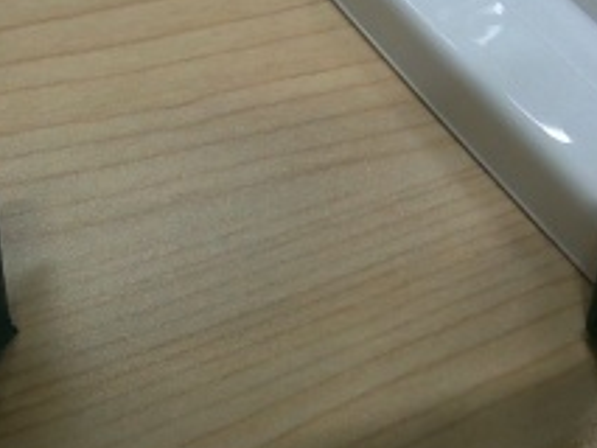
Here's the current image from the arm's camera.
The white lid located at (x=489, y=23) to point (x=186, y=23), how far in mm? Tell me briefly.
Around 58 mm, point to point.
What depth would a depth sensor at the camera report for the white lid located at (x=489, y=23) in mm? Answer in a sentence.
The camera is 111 mm from the white lid located at (x=489, y=23).
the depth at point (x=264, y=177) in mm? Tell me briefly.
About 110 mm from the camera.
